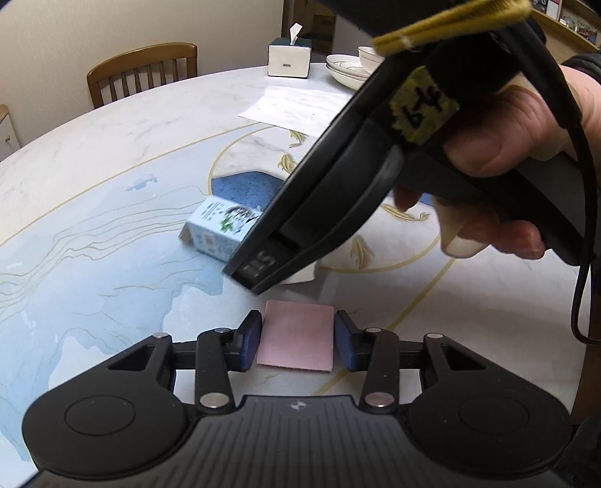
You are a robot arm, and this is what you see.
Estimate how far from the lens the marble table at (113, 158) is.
Around 283 mm.
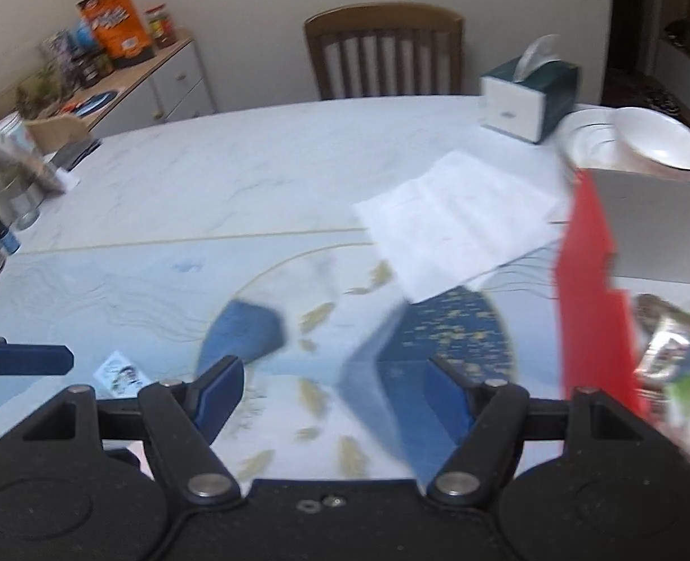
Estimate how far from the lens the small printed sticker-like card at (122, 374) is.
Around 287 mm.
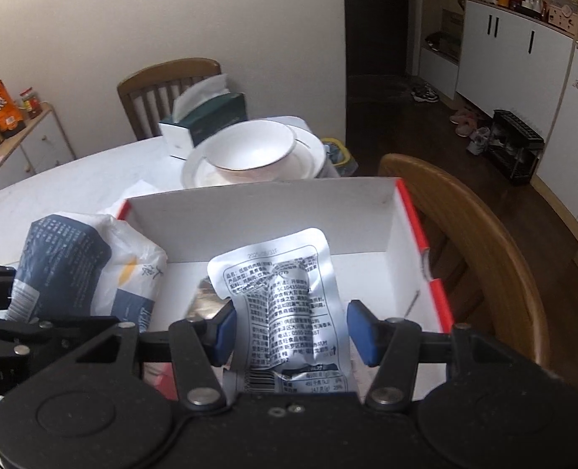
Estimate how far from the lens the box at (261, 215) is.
Around 313 mm.
